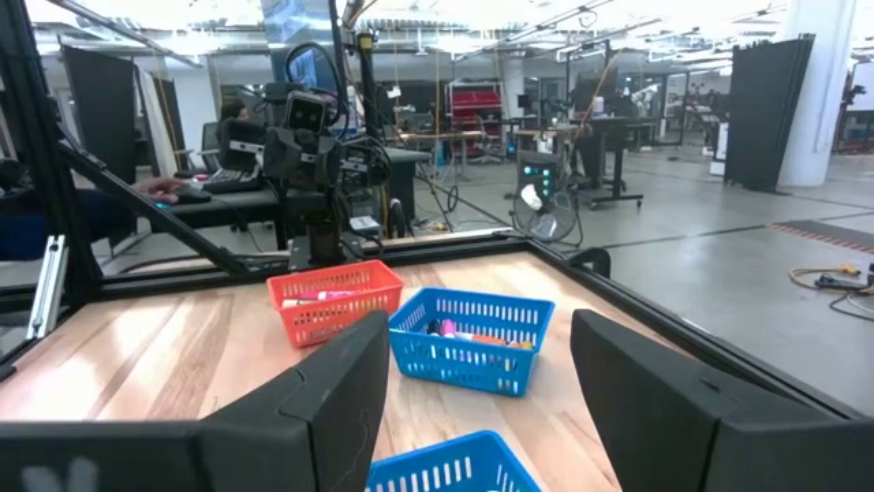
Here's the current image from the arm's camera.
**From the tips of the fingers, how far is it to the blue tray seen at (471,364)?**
307 millimeters

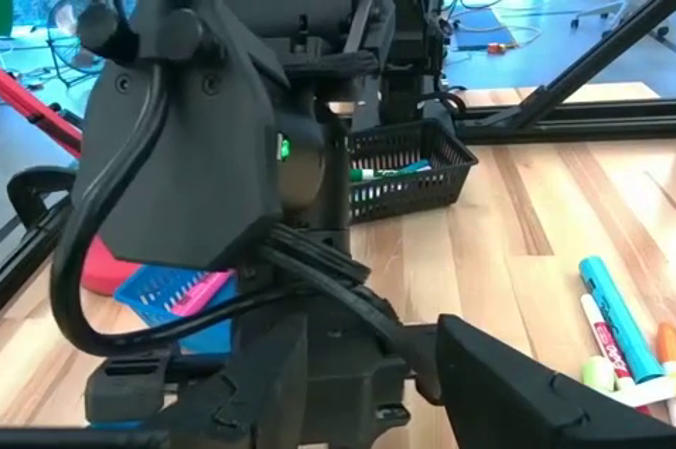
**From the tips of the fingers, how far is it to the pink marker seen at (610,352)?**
265 millimeters

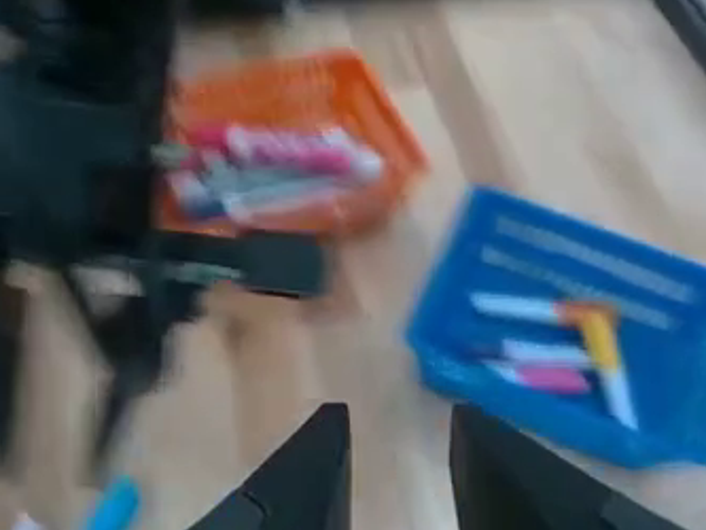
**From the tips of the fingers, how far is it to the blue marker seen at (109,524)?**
254 millimeters

